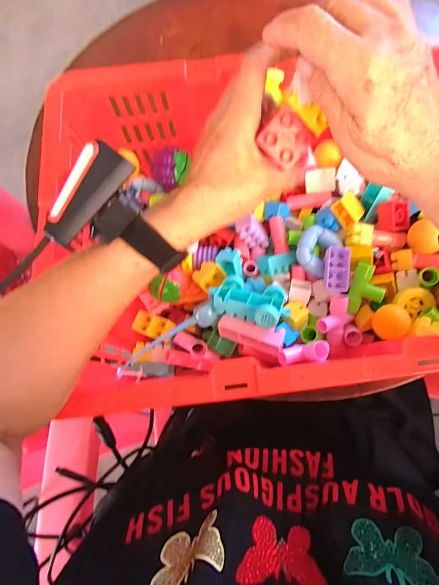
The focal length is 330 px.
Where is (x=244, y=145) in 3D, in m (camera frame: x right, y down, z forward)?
(0.019, -0.104, 0.237)

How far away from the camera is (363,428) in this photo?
14.46 inches

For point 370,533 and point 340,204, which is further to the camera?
point 340,204

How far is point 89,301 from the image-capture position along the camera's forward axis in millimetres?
235

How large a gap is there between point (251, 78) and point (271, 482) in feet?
0.976

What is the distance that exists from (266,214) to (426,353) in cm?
24.0

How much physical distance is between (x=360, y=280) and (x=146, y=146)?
314 millimetres

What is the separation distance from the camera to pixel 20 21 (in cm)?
135.3

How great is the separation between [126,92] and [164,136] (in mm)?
61

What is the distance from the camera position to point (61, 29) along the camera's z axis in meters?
1.368

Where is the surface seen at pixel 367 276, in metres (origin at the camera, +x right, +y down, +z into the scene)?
(0.167, -0.018, 0.352)

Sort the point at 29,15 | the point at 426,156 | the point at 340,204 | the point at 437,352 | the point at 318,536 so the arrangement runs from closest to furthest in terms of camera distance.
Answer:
the point at 426,156 → the point at 318,536 → the point at 437,352 → the point at 340,204 → the point at 29,15

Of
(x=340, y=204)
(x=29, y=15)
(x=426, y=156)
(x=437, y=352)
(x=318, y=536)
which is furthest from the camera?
(x=29, y=15)

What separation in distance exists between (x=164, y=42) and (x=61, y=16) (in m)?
1.083

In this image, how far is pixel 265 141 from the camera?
9.05 inches

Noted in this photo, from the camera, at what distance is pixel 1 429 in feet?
0.730

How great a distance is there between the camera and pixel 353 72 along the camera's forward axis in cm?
17.0

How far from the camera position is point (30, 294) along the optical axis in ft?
0.746

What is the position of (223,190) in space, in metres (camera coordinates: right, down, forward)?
(0.004, -0.073, 0.239)

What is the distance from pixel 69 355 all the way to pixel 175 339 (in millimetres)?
161

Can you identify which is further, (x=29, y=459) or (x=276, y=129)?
(x=29, y=459)

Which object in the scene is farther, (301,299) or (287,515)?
(301,299)

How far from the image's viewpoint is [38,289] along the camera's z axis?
0.230m
